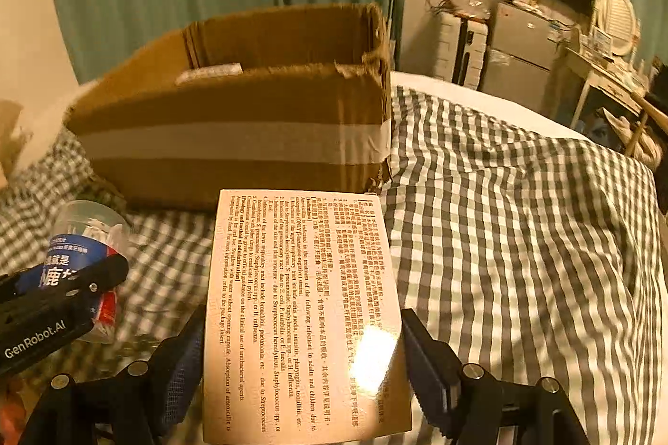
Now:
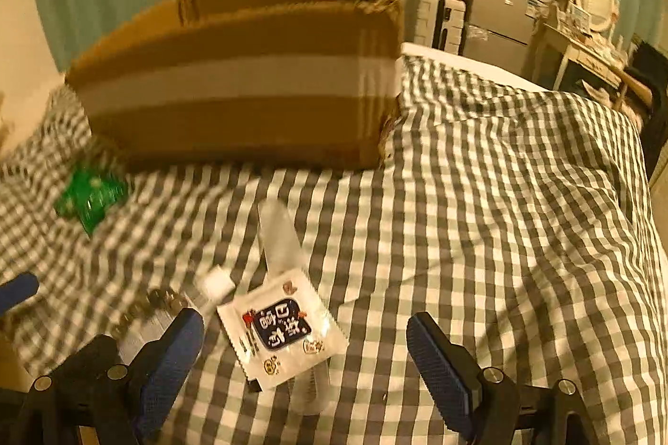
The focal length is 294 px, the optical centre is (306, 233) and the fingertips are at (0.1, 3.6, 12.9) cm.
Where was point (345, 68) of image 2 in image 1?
[327, 136]
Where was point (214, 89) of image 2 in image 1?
[204, 150]
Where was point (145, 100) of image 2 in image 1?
[140, 153]
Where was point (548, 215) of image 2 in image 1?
[544, 281]
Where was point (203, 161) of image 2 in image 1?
[197, 210]
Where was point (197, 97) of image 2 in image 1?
[189, 155]
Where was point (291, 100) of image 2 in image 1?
[275, 165]
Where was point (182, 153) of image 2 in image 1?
[178, 201]
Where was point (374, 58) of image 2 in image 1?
[356, 126]
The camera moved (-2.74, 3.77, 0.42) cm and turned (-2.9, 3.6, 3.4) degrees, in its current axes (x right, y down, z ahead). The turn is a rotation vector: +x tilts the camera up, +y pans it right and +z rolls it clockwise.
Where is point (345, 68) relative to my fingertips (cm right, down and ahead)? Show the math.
Match in image 1: (327, 136)
Lens distortion: too large to triangulate
Estimated depth ~ 16.6 cm
Right of the camera ~ 2.5 cm
Down from the camera ~ -10.6 cm
Offset = (right, down, depth) - fingertips = (2.5, -10.6, 16.6) - (0.1, 3.6, 12.9) = (2.4, -14.2, 3.7) cm
Between the fingers? no
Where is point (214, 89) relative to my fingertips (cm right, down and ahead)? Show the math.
Match in image 1: (204, 150)
Lens distortion: too large to triangulate
Estimated depth ~ 18.2 cm
Right of the camera ~ -6.4 cm
Down from the camera ~ -10.1 cm
Offset = (right, down, depth) - fingertips = (-6.4, -10.1, 18.2) - (0.1, 3.6, 12.9) = (-6.5, -13.7, 5.3) cm
Between the fingers? no
